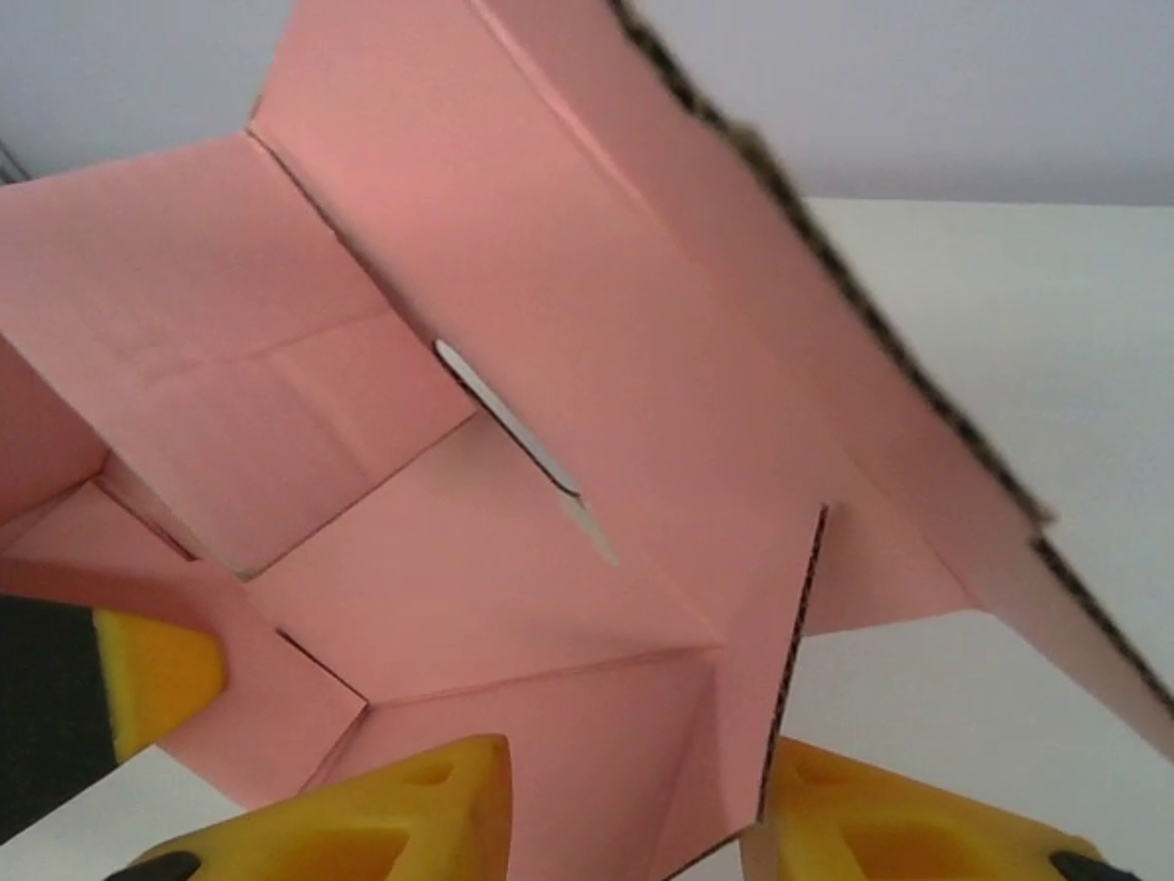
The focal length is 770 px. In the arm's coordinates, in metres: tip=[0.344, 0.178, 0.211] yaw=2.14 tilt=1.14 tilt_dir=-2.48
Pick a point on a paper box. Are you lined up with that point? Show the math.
Paper box: at (473, 196)
Spot straight below the gripper: below the image
Gap right in the image ≈ -0.010 m
Gap up in the image ≈ 0.053 m
Image right, in the arm's axes = (cos(yaw), sin(yaw)) = (cos(2.14), sin(2.14)) = (-0.539, 0.842)
Image up, in the arm's axes = (-sin(yaw), cos(yaw)) = (-0.842, -0.539)
Move = gap right × image right + gap up × image up = -0.010 × (-0.539, 0.842) + 0.053 × (-0.842, -0.539) = (-0.039, -0.037) m
Target = tip + move = (0.344, 0.178) + (-0.039, -0.037) = (0.305, 0.141) m
Distance to move = √((-0.039)² + (-0.037)²) = 0.054 m
Lined up (within 0.02 m)? 0.054 ≥ 0.02, so no
